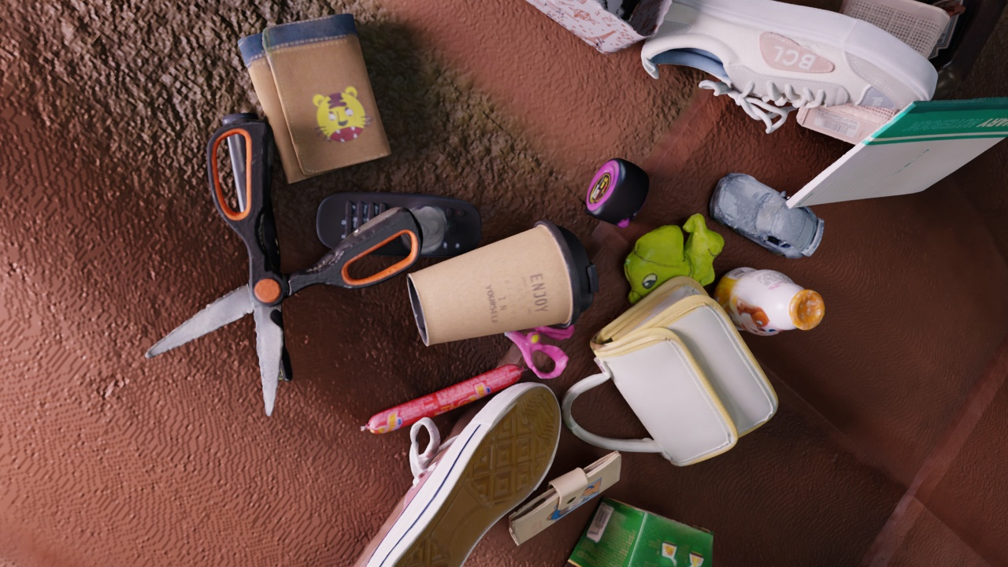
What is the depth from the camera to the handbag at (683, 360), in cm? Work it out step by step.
Edges: (571, 432), (728, 316)
Physical span across the view ≈ 18.2 cm
Span in the image = √((728 - 571)² + (432 - 316)²) = 195 px
Focal length ≈ 720 px
Distance from the camera = focal length × physical span / span in the image = 720 × 18.2 / 195 = 67.2 cm
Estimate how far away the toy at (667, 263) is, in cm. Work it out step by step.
Edges: (623, 268), (724, 242)
Physical span across the view ≈ 9.8 cm
Span in the image = √((724 - 623)² + (268 - 242)²) = 104 px
Distance from the camera = focal length × physical span / span in the image = 720 × 9.8 / 104 = 67.8 cm
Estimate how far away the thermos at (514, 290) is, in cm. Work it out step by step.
Edges: (418, 329), (589, 260)
Physical span across the view ≈ 15.3 cm
Span in the image = √((589 - 418)² + (329 - 260)²) = 184 px
Distance from the camera = focal length × physical span / span in the image = 720 × 15.3 / 184 = 59.9 cm
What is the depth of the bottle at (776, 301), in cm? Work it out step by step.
Edges: (714, 296), (825, 308)
Physical span across the view ≈ 10.4 cm
Span in the image = √((825 - 714)² + (308 - 296)²) = 112 px
Distance from the camera = focal length × physical span / span in the image = 720 × 10.4 / 112 = 66.9 cm
